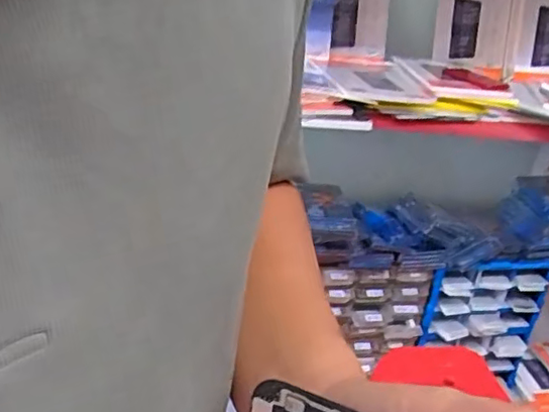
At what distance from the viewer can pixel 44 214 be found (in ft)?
0.635

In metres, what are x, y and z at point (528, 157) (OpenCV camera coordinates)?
(0.718, -0.135, 1.785)

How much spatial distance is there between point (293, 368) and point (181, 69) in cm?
14.9

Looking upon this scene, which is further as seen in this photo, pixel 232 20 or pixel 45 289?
pixel 232 20

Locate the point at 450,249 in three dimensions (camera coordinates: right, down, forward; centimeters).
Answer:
(44.1, 11.2, 156.1)

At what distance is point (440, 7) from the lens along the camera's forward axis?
1.618 meters

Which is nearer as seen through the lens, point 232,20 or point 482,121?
point 232,20

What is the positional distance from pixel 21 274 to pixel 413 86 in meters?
1.289

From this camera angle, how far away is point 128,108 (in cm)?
20.7

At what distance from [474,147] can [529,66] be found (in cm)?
25.8

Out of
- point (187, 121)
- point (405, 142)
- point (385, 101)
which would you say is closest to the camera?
point (187, 121)

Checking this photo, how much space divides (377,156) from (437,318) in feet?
1.602

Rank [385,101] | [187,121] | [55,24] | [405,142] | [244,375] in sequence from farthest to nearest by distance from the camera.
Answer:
[405,142]
[385,101]
[244,375]
[187,121]
[55,24]

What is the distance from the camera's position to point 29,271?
7.59 inches

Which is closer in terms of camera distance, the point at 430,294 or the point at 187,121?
the point at 187,121

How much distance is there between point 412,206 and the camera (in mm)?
1618

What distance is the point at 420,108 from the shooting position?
131.4 cm

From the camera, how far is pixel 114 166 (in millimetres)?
207

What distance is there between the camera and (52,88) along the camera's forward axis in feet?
0.623

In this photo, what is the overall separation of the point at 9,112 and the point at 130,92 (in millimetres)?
39

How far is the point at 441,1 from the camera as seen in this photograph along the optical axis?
5.308ft

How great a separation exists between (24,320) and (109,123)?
0.067 metres

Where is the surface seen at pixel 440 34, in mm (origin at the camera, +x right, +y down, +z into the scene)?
(416, -423, 1613)
